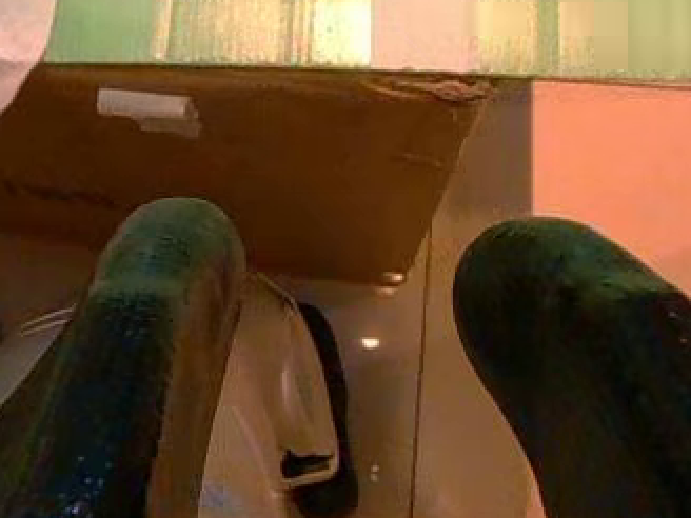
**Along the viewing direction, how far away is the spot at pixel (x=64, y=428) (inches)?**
2.4 inches

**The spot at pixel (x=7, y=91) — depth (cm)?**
26.0 centimetres

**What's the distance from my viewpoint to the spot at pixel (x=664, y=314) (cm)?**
7.3 centimetres

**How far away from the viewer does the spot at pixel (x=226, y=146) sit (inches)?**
13.7 inches

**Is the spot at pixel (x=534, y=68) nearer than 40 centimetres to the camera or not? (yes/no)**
yes

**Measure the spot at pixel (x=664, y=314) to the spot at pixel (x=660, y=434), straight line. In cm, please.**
1.1 centimetres

